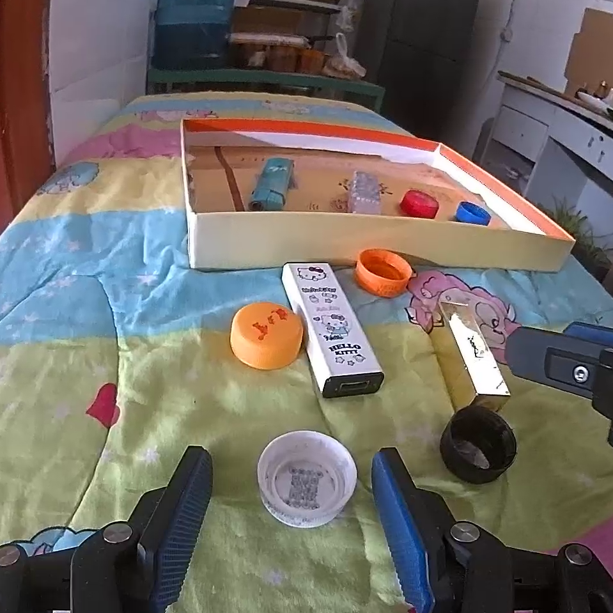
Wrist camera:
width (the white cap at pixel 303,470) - 3.1 cm
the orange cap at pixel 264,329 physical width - 2.9 cm
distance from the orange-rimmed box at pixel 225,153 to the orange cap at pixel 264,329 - 26.2 cm
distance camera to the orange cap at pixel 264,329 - 15.8 cm
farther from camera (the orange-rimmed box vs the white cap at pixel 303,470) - the orange-rimmed box
